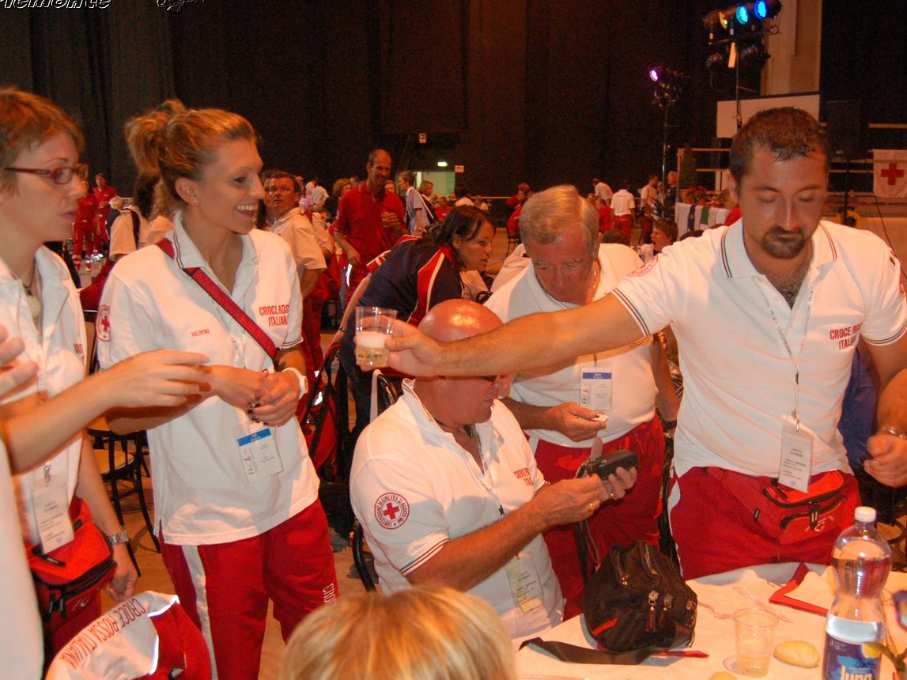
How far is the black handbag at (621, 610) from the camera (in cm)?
164.6
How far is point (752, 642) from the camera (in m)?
1.573
